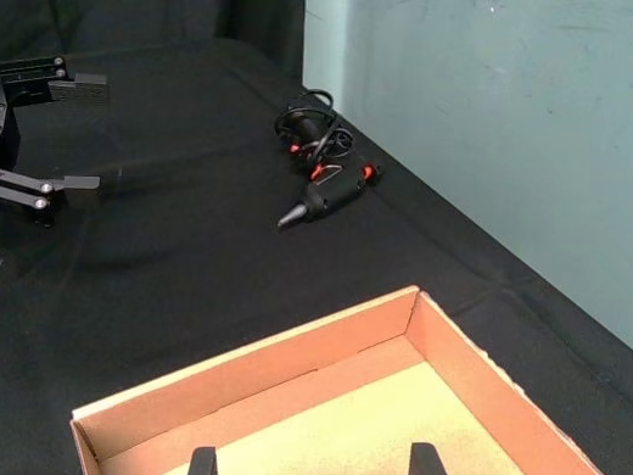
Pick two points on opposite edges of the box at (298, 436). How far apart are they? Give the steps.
Real size ≈ 22.7 cm
Edges: (74, 436), (565, 436)
Size in the image = 565 − 74 = 491 px
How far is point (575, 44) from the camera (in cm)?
54.5
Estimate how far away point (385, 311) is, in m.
0.28
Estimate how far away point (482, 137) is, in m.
0.70
